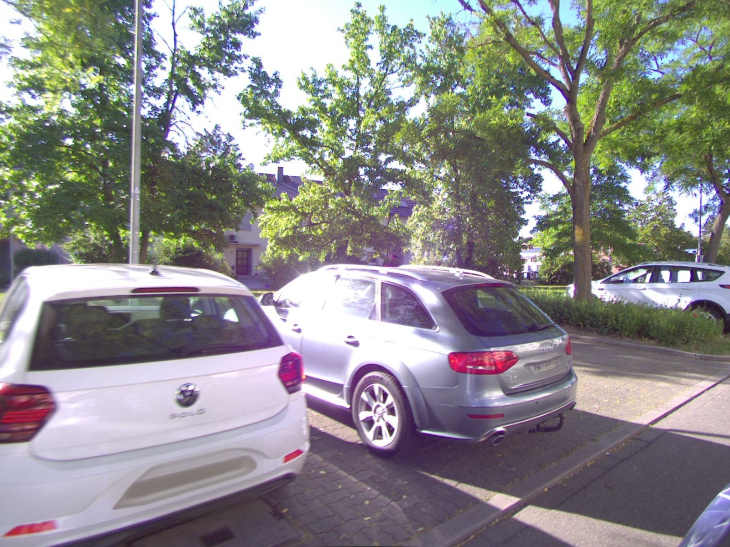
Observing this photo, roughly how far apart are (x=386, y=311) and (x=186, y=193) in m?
12.9

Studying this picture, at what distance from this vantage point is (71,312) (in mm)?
2237

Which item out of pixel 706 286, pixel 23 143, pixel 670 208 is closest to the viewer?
pixel 706 286

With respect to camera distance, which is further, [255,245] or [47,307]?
[255,245]

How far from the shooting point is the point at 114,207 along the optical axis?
13284 mm

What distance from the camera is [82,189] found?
13.3 meters

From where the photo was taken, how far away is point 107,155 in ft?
47.2

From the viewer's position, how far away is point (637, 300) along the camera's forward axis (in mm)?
10006

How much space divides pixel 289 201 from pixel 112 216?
6.33m

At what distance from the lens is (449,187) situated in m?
24.1

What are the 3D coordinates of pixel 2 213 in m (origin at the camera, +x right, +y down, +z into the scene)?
(-11.83, -1.89, 14.86)

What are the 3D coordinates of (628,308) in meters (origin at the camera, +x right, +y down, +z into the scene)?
(5.53, 0.71, 9.48)

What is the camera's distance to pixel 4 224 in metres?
14.1

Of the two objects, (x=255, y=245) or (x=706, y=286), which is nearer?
(x=706, y=286)

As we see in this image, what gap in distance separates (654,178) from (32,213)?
98.7 feet

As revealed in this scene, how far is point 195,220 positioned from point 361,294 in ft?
52.9

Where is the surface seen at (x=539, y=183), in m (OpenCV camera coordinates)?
(9.51, -4.73, 24.53)

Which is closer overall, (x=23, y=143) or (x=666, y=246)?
(x=23, y=143)

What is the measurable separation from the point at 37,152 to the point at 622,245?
3330 cm

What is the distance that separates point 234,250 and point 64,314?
3506cm

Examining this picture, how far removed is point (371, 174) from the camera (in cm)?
1795

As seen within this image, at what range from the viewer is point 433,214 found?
2461cm

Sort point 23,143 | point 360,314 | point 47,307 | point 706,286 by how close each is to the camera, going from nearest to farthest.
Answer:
point 47,307 < point 360,314 < point 706,286 < point 23,143
